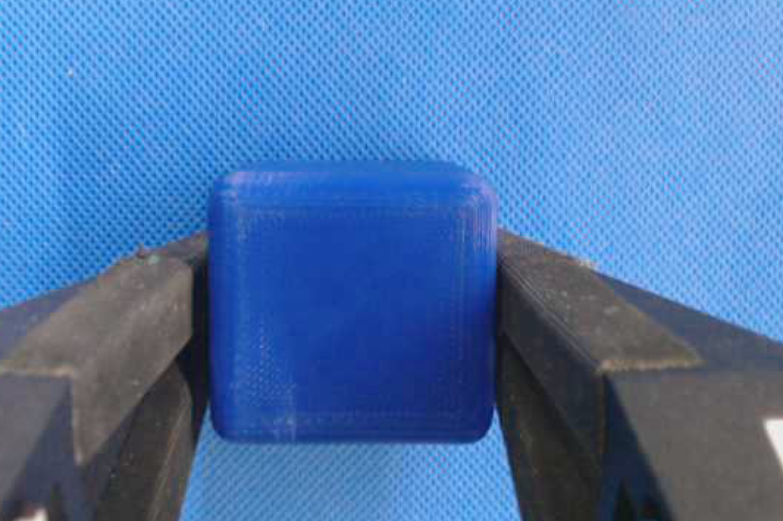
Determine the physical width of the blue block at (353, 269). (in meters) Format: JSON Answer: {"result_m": 0.040}
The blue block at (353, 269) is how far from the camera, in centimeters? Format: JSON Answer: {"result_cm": 13.2}
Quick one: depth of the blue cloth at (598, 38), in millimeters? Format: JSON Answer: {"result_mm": 172}
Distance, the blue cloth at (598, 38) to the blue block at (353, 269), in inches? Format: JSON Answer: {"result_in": 2.8}
